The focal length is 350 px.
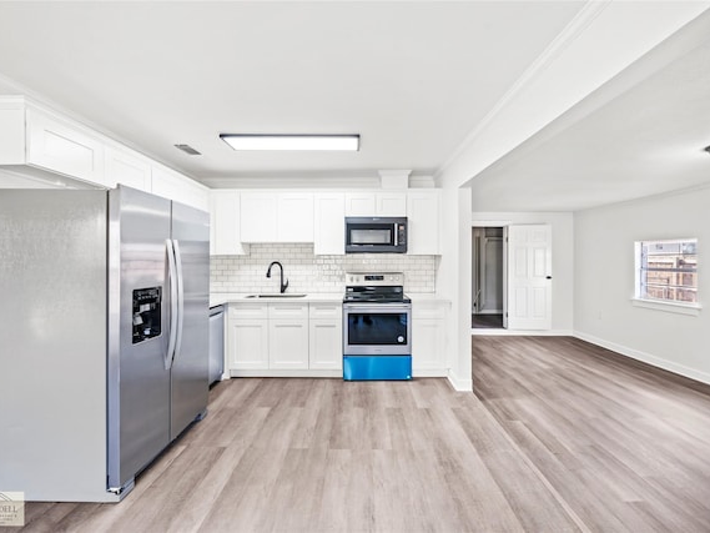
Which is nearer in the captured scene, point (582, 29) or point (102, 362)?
point (582, 29)

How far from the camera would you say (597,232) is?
578 centimetres

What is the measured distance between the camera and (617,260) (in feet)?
17.6

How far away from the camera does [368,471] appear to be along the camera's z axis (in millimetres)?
2244

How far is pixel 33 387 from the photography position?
6.43ft

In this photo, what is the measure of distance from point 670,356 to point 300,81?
5475 millimetres

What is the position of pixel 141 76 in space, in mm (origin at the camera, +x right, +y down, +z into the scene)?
(-1260, -1123, 2096)

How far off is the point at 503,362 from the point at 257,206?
3.82 meters

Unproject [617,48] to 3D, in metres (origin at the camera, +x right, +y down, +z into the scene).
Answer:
(1.01, -0.84, 1.32)

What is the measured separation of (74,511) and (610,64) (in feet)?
11.0

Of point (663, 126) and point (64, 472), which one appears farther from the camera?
point (663, 126)

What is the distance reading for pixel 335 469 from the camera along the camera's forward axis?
2.27m

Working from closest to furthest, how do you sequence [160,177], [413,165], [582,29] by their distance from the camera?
[582,29]
[160,177]
[413,165]

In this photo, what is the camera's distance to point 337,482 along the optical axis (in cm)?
214

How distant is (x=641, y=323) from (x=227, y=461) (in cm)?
558

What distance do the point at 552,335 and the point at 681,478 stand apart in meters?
4.45

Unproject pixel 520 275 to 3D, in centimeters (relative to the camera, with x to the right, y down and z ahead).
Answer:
(306, 16, 633)

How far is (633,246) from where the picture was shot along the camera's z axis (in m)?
5.09

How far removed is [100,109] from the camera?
8.37 ft

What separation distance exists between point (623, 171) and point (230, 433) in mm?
4468

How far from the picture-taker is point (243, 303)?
401cm

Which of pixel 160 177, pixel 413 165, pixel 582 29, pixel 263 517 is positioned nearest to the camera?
pixel 582 29
